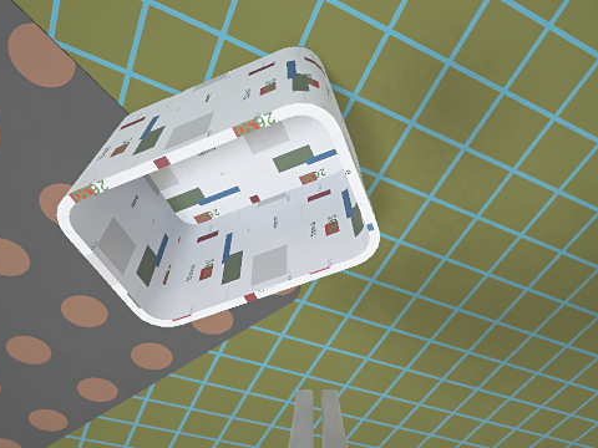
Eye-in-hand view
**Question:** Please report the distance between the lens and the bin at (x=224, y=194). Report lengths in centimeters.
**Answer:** 26.2 centimeters

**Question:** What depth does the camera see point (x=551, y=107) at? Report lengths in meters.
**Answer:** 0.242 meters

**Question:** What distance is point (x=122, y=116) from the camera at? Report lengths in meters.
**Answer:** 0.238 meters

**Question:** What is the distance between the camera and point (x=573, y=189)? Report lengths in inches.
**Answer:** 10.7 inches

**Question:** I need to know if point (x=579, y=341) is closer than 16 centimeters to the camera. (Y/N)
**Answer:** N

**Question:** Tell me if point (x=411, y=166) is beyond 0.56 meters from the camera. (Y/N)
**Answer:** N

